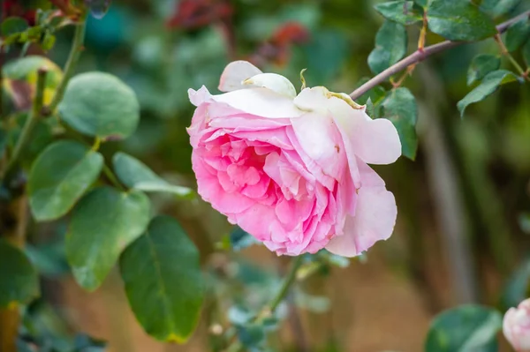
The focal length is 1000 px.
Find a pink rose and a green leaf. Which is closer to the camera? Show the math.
Pink rose: at (292, 163), depth ≈ 34.8 cm
Green leaf: at (164, 280), depth ≈ 45.2 cm
Depths: 34.8 < 45.2
Closer: pink rose
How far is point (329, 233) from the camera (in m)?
0.355
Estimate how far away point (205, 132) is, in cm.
36.1
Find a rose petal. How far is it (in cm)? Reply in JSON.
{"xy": [367, 220], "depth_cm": 35.9}
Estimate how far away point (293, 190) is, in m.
0.357
